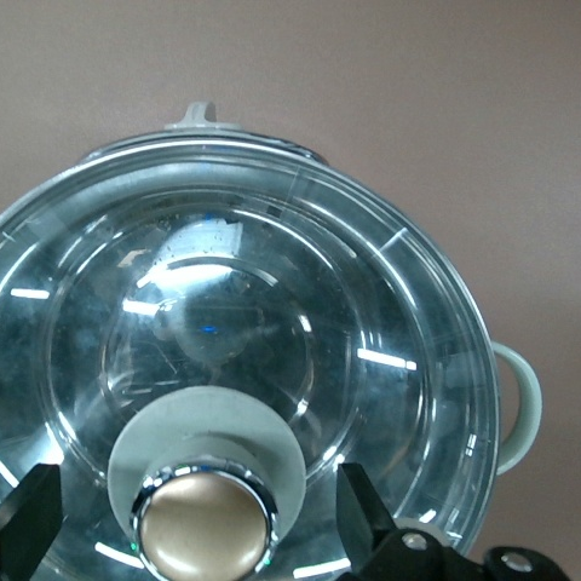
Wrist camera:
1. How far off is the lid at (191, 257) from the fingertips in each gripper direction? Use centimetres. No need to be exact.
That's 1 centimeter to the left, 8 centimeters up and 6 centimeters forward.
